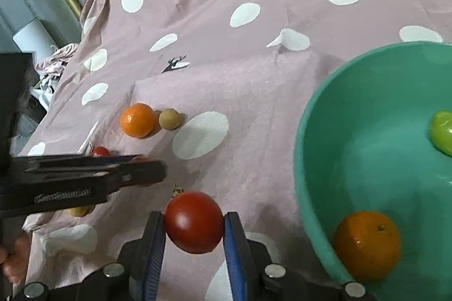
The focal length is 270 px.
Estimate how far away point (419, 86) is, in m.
0.154
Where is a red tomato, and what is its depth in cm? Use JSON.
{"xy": [193, 221], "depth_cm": 10.9}
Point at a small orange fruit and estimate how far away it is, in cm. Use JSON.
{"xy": [367, 238], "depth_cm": 11.3}
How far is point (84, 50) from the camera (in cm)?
65.7
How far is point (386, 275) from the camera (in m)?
0.108
